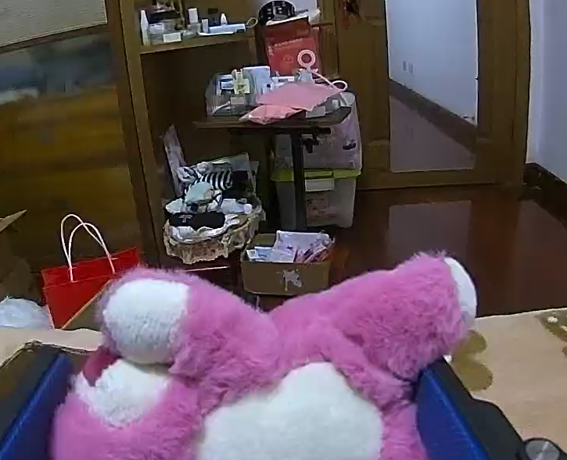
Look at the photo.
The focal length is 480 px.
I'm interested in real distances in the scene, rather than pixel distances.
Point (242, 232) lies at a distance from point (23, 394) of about 127 centimetres.
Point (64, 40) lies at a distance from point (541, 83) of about 188 centimetres.
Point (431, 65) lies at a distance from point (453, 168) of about 47 centimetres.
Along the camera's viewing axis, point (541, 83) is 184 centimetres out.
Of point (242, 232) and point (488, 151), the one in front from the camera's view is point (242, 232).
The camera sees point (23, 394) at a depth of 8 centimetres.
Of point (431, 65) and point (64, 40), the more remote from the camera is point (431, 65).
